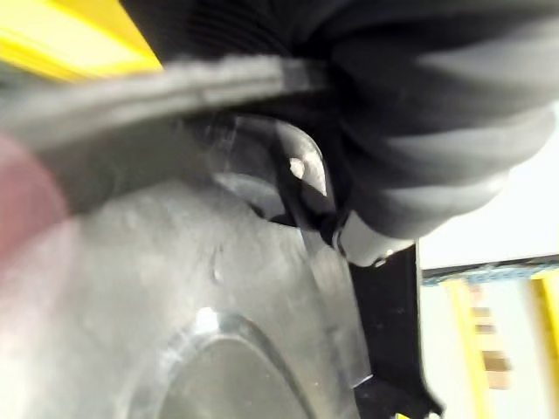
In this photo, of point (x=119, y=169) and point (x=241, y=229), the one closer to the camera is point (x=119, y=169).
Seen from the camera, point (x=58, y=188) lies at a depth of 3 inches.
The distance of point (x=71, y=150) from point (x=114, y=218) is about 1 inch.
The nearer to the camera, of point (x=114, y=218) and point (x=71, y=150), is point (x=71, y=150).
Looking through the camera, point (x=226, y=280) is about 5 inches away.
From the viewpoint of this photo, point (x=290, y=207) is 5 inches away.
